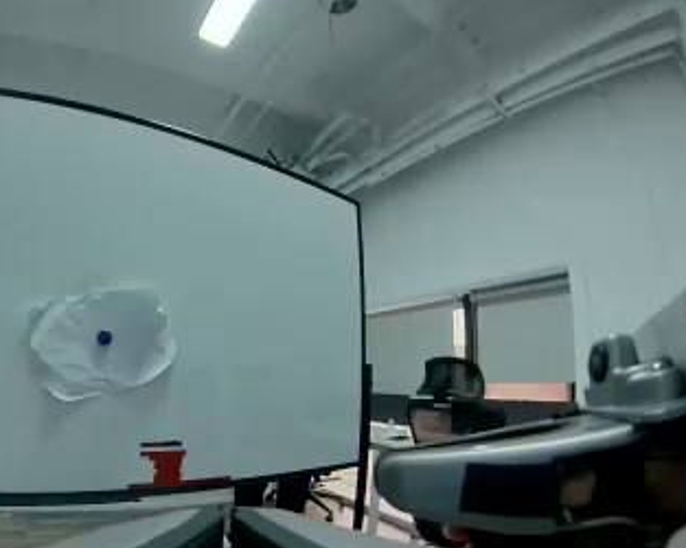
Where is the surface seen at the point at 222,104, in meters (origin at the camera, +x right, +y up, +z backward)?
(-0.988, 1.600, -2.837)

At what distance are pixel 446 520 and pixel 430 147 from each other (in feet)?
9.728

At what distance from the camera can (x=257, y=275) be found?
2.792ft

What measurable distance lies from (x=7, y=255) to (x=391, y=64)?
292.8cm

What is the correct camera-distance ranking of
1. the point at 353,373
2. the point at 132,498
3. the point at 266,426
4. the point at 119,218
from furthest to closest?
the point at 353,373
the point at 266,426
the point at 119,218
the point at 132,498

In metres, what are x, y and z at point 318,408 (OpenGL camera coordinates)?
(-0.054, -0.380, -0.901)

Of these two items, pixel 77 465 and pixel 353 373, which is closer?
pixel 77 465

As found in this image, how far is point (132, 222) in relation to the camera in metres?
0.638

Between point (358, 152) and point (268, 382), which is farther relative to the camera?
point (358, 152)

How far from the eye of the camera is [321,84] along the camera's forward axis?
2.799m

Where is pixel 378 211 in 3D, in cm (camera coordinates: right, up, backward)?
(35.9, 62.7, -352.1)

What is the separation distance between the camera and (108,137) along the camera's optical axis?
2.109ft

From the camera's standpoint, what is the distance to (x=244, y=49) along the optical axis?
2.370m

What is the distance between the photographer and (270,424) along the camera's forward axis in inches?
30.36

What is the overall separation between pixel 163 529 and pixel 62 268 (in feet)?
2.187

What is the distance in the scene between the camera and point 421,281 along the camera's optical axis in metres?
3.043

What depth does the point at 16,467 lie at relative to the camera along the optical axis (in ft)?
1.084

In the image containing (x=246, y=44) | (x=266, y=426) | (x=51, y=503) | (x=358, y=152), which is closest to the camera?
(x=51, y=503)

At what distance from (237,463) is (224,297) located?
0.414m

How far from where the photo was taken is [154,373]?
57.8cm

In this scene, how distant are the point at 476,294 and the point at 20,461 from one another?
2.805 metres

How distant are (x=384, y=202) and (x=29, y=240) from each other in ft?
10.633

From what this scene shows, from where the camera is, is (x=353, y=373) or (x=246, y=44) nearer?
(x=353, y=373)
